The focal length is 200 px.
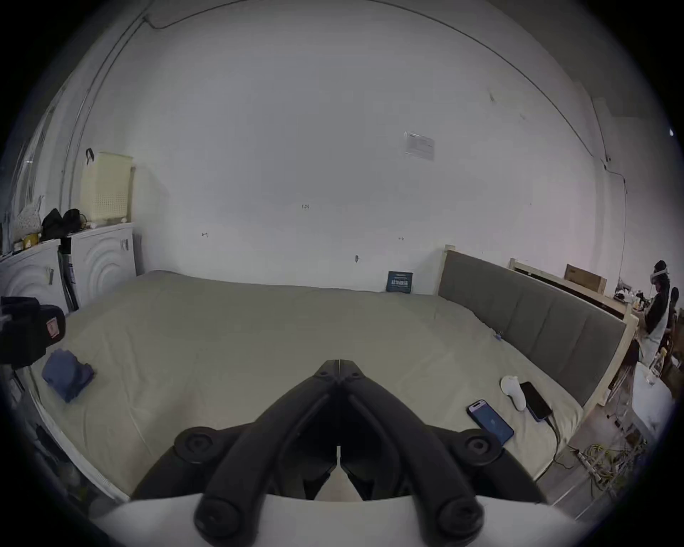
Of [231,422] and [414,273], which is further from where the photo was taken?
[414,273]

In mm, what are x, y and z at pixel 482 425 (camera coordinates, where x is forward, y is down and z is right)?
(320, 367, 342)

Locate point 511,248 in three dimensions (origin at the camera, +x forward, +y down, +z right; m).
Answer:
(1.395, -0.227, 1.522)

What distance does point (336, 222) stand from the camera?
1.171 metres

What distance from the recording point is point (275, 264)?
1.188m

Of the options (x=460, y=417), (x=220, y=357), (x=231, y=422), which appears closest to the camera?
(x=231, y=422)

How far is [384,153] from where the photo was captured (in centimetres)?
109.1

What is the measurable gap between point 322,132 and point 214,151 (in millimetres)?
685

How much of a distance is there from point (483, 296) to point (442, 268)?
434 mm

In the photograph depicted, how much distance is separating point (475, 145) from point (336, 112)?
1.062m

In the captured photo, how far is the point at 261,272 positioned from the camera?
3.900ft

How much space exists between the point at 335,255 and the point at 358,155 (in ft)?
2.066

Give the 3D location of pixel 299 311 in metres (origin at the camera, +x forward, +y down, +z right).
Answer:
(0.850, 0.161, -0.185)

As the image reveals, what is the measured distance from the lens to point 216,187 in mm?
1011

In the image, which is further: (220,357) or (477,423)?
(220,357)

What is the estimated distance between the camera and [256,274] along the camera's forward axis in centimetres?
118.7

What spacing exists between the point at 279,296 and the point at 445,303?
35.96 inches

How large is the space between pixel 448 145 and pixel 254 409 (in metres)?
1.700

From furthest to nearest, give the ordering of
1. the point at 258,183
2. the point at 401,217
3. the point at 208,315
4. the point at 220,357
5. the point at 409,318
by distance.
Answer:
the point at 401,217 → the point at 258,183 → the point at 409,318 → the point at 208,315 → the point at 220,357

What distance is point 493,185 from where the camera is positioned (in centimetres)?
122.4

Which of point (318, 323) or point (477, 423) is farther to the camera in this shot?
point (318, 323)

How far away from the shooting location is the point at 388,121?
3.388 ft

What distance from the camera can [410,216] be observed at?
1217 mm
